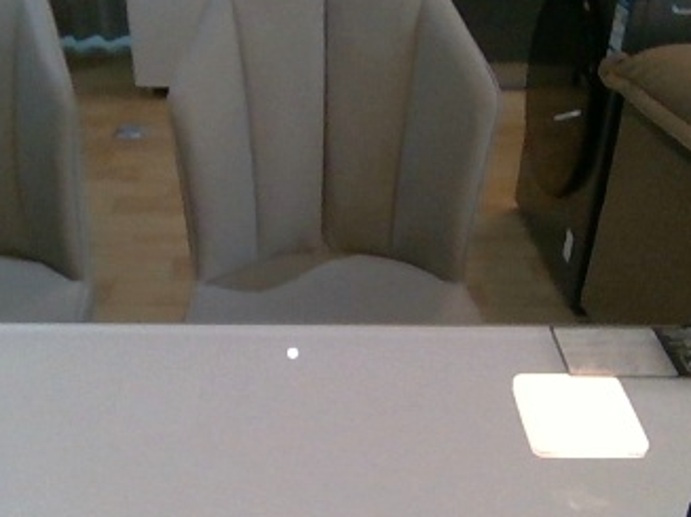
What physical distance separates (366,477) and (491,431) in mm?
114

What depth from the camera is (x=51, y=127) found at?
3.803ft

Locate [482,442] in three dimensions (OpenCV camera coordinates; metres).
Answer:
(0.105, 0.143, 0.654)

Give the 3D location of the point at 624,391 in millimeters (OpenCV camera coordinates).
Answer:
(232, 112, 719)

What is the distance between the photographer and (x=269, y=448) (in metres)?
0.639

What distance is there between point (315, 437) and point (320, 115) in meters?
0.678

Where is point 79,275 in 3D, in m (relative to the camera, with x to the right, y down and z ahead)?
(-0.415, 0.026, 1.283)

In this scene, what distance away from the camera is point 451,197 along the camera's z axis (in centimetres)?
122.2

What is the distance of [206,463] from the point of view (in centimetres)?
62.2

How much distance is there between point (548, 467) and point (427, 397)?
0.371 ft

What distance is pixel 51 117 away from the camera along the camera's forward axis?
3.779 feet

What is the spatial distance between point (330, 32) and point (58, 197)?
1.497 ft

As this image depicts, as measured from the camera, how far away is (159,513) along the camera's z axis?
0.572 m

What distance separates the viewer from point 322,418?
672mm

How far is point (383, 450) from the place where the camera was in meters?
0.641

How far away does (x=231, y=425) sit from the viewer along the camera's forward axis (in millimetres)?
661
